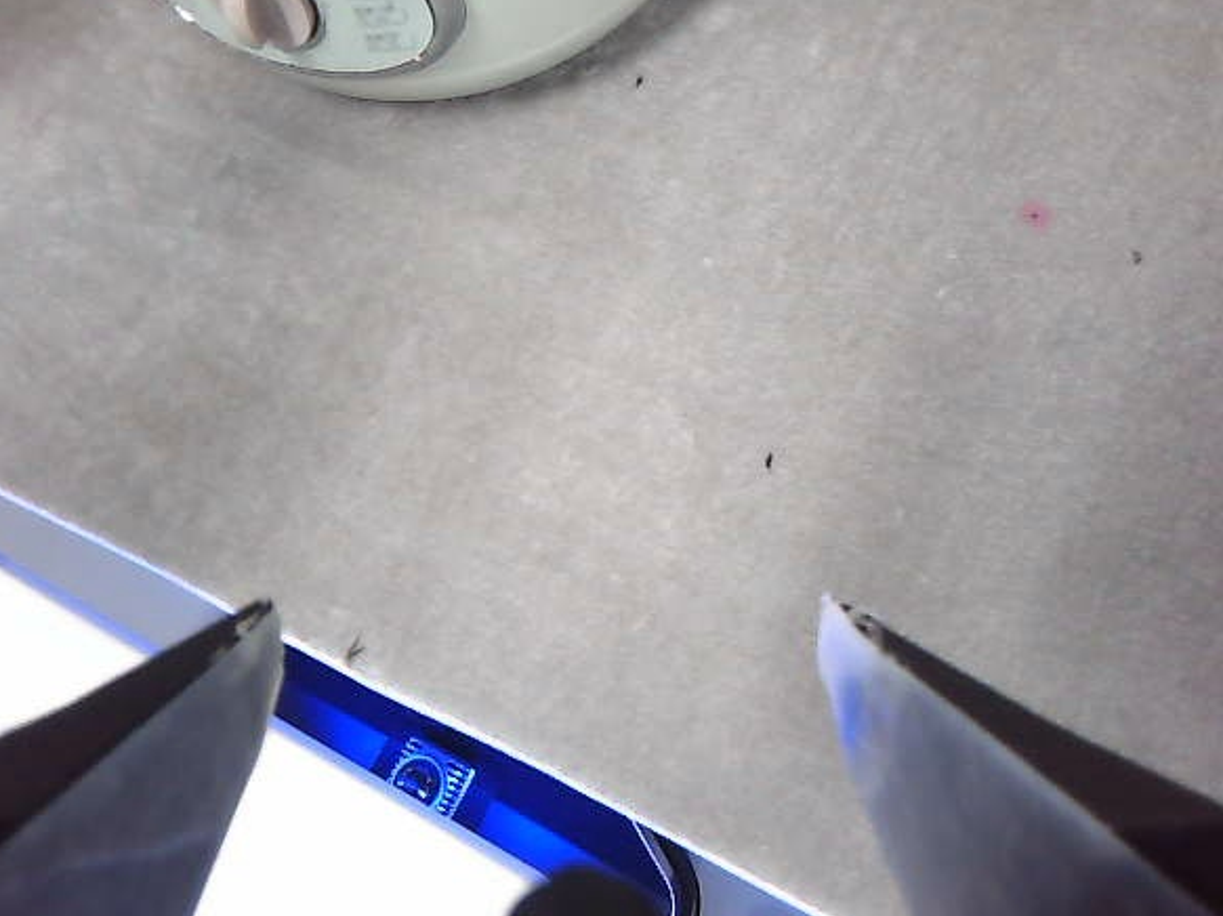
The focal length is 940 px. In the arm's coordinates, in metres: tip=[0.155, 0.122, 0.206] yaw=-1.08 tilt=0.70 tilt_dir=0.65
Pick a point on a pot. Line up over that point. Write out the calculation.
Pot: pixel (513, 28)
Going straight down, the gripper lands at: (638, 700)
Error right in the image ≈ -0.039 m
Error up in the image ≈ 0.226 m
Image right, in the arm's axes = (cos(yaw), sin(yaw)) = (cos(-1.08), sin(-1.08)) = (0.471, -0.882)
Image up, in the arm's axes = (-sin(yaw), cos(yaw)) = (0.882, 0.471)
Move = error right × image right + error up × image up = -0.039 × (0.471, -0.882) + 0.226 × (0.882, 0.471) = (0.181, 0.141) m
New position = tip + move = (0.155, 0.122) + (0.181, 0.141) = (0.336, 0.263) m
Distance to move = √(0.181² + 0.141²) = 0.229 m
Already lined up (within 0.02 m)? 0.229 ≥ 0.02, so no
